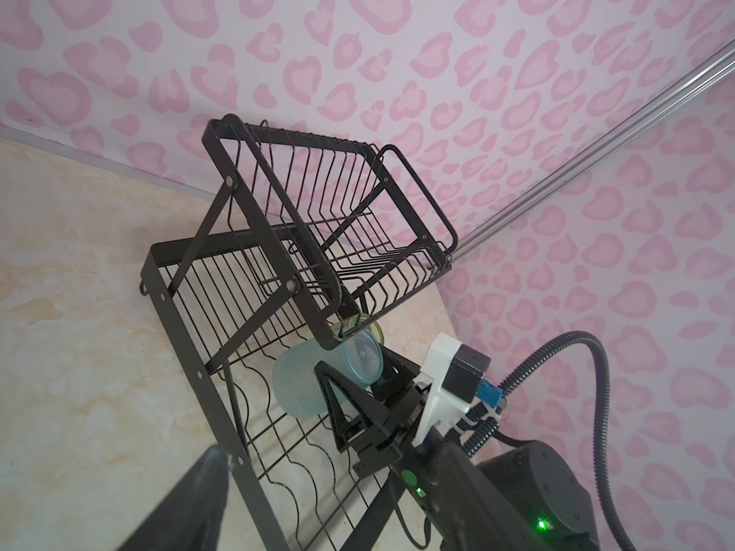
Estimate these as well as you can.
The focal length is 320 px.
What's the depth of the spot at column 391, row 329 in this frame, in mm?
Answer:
Approx. 708 mm.
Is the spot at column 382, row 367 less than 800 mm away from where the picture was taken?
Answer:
Yep.
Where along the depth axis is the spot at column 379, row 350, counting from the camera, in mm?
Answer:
Approx. 358 mm.
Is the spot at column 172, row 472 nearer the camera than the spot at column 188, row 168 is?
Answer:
Yep.
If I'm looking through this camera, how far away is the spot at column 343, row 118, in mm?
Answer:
Approx. 543 mm.
